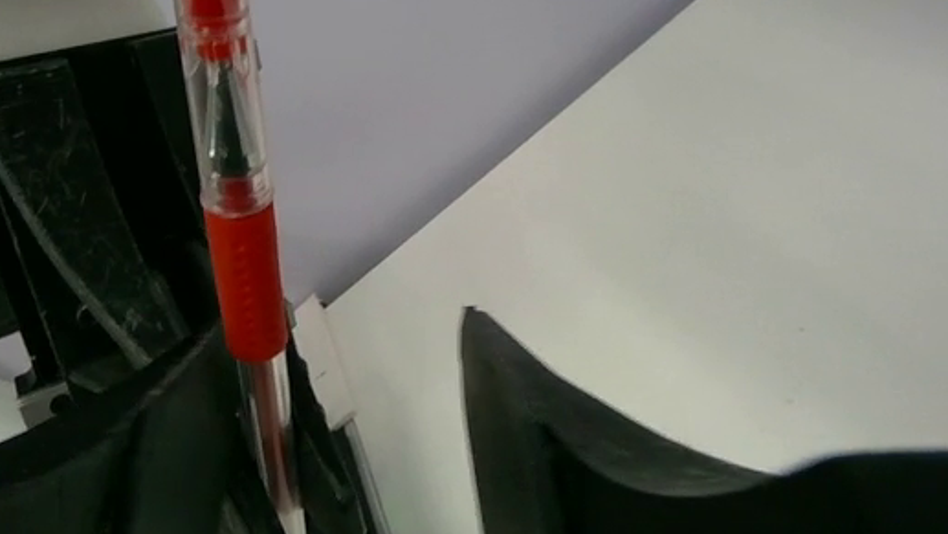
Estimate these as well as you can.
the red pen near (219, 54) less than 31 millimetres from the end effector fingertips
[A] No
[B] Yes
A
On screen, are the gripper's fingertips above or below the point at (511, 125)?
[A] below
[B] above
A
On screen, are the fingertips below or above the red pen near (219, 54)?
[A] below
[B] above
A
